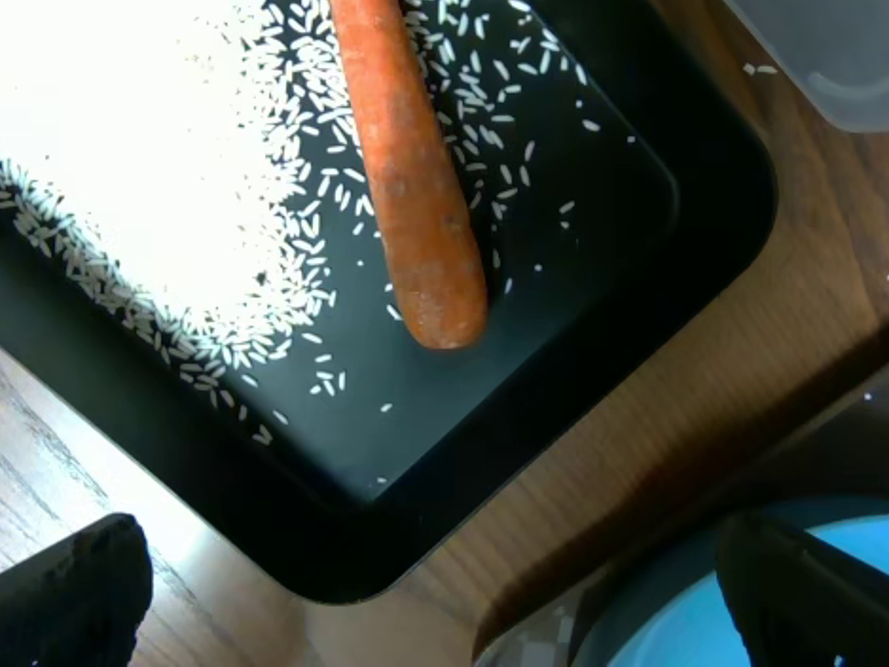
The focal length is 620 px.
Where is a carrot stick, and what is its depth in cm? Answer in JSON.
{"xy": [421, 215], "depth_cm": 17.9}
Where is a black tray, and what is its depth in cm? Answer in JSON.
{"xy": [330, 525], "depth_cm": 21.9}
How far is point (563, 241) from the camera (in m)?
0.21
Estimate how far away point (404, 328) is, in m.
0.21
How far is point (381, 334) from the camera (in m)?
0.21
